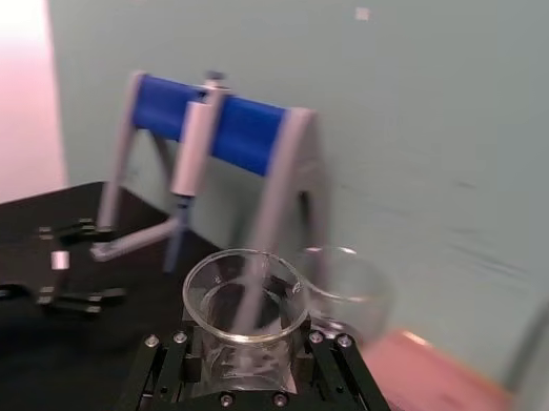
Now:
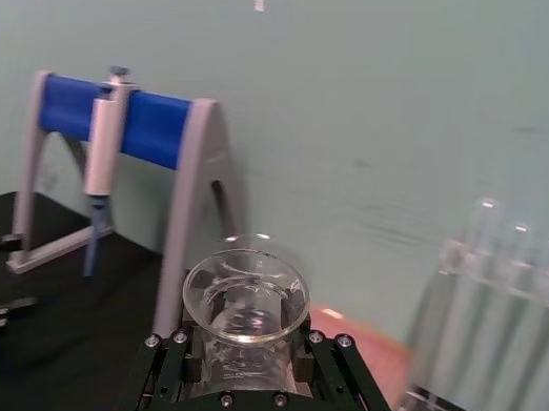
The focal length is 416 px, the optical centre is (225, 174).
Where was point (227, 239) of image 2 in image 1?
[309, 249]
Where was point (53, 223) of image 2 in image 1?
[130, 216]
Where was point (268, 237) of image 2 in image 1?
[352, 251]
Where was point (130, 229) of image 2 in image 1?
[207, 230]
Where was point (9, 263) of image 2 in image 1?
[93, 250]
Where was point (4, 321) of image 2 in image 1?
[98, 308]
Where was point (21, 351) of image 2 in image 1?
[103, 337]
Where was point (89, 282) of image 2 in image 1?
[167, 278]
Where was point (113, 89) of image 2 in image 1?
[207, 93]
